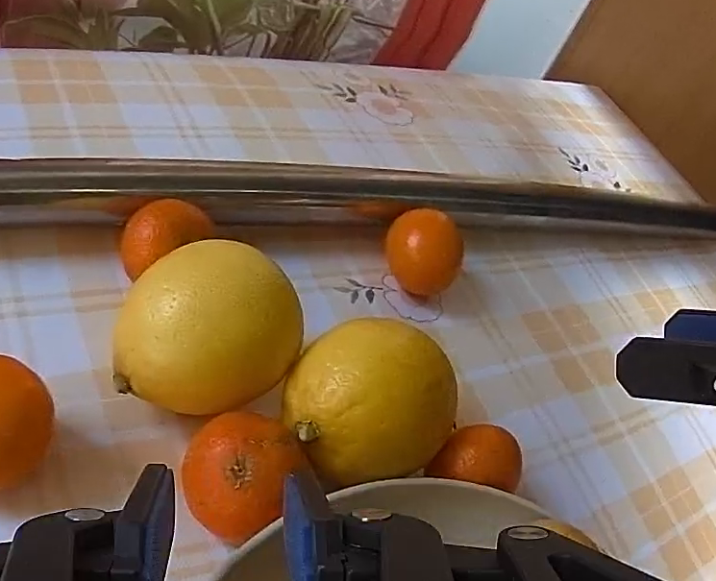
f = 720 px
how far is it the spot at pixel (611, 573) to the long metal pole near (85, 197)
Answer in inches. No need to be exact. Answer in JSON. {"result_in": 9}
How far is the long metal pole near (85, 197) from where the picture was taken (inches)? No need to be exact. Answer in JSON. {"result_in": 10}
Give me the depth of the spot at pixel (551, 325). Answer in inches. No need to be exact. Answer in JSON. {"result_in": 14}
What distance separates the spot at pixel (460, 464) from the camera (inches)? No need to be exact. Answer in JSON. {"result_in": 9}
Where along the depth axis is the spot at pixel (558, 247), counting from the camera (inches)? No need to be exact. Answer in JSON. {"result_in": 16}
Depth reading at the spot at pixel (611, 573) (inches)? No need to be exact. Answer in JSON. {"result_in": 3}
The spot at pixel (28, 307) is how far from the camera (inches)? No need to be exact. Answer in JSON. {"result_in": 9}
